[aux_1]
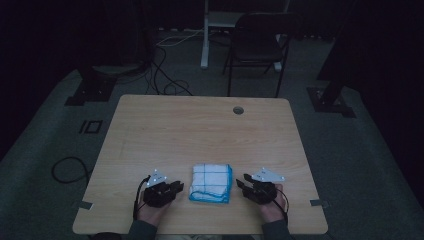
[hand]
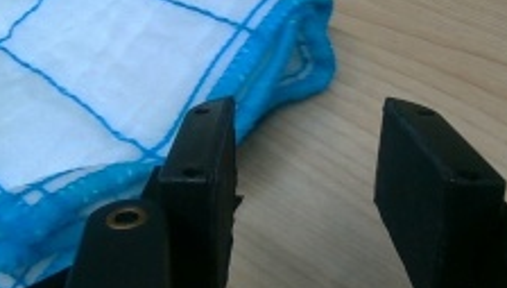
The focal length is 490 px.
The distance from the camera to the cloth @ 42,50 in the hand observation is 16.2 cm.
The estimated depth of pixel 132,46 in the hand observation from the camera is 15.4 cm.
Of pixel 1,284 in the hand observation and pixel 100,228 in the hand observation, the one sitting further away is pixel 1,284 in the hand observation.
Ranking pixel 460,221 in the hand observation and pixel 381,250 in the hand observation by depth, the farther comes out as pixel 381,250 in the hand observation.
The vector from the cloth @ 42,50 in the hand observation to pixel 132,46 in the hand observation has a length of 3.3 cm.
